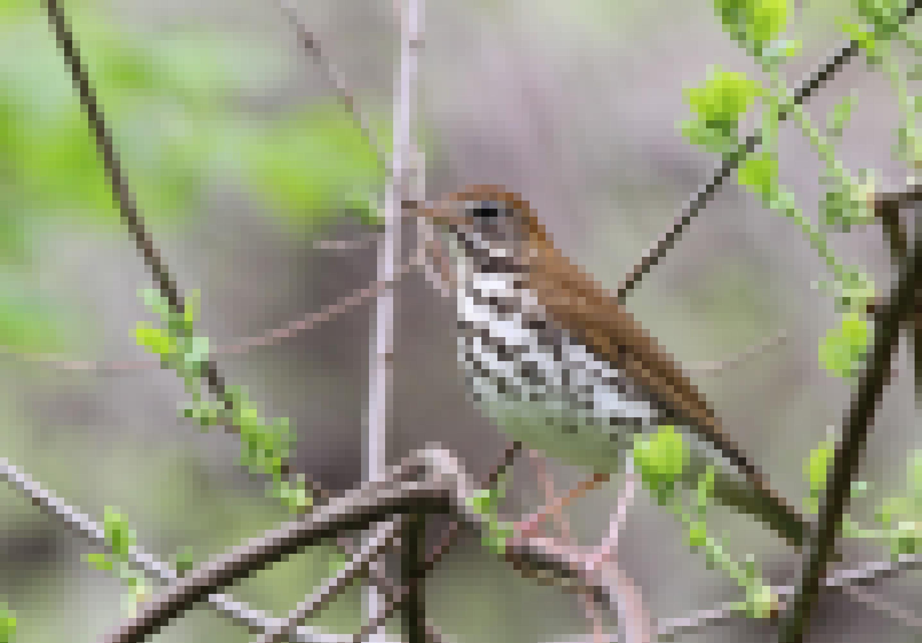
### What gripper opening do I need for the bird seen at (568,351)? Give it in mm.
That'd be about 59 millimetres.

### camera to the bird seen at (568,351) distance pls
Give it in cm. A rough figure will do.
I'd estimate 57 centimetres.

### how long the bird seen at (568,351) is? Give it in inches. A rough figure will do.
I make the bird seen at (568,351) about 7 inches.

